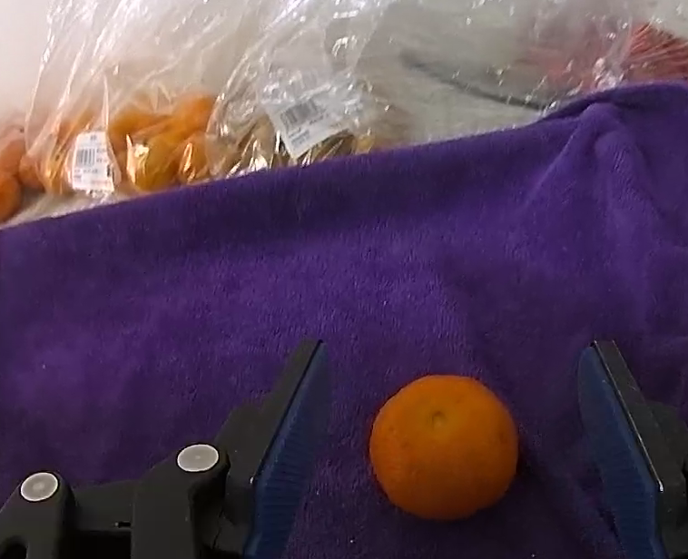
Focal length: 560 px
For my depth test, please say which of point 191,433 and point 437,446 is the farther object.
point 191,433
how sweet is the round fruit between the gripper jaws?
i can't tell how sweet it is from a photo.
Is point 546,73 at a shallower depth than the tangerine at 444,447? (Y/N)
N
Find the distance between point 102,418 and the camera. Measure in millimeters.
208 mm
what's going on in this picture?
a gripper with its jaws open is over an orange citrus fruit on a purple cloth, with clear plastic bags, some holding orange fruit, in the background.
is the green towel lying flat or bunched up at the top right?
the towel is actually purple, not green, and it's bunched up a bit at the top right.
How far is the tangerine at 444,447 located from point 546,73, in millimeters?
189 mm
